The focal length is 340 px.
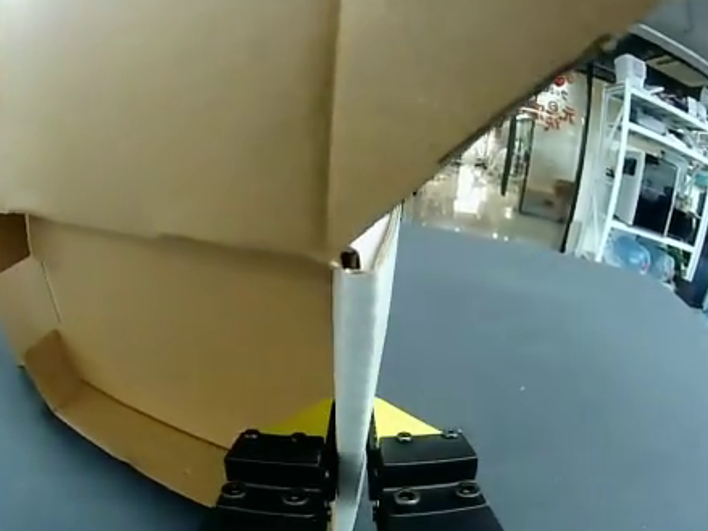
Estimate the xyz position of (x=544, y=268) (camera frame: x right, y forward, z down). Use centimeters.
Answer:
(28.8, 45.7, 0.4)

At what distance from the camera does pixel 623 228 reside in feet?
7.130

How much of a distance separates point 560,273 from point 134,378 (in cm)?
52.2

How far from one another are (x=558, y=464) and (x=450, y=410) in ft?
0.265

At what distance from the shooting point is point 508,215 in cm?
401.8

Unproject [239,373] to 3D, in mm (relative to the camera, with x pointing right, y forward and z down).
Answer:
(-42, 115, 39)

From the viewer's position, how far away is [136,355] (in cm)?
12.7

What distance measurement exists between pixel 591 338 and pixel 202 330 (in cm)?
34.6

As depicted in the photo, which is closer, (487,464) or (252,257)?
(252,257)

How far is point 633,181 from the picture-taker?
6.793ft

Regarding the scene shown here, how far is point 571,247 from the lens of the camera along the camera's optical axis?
296.6 cm

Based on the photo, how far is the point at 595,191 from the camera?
8.654ft

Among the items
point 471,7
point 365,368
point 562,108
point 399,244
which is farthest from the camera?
point 562,108

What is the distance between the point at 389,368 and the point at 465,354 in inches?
2.65

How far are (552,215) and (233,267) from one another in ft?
13.652

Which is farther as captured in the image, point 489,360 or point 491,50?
point 489,360

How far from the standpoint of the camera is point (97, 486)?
10.8 cm

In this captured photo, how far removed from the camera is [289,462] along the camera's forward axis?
2.57 inches

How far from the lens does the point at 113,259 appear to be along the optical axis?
0.107 metres

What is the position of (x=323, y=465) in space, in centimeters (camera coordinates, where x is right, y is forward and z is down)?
(-0.7, 6.8, 4.6)

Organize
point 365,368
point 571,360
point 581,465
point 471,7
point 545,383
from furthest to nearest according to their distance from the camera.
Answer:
1. point 571,360
2. point 545,383
3. point 581,465
4. point 365,368
5. point 471,7

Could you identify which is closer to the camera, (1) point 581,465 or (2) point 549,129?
(1) point 581,465

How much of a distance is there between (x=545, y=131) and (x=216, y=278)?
149.82 inches
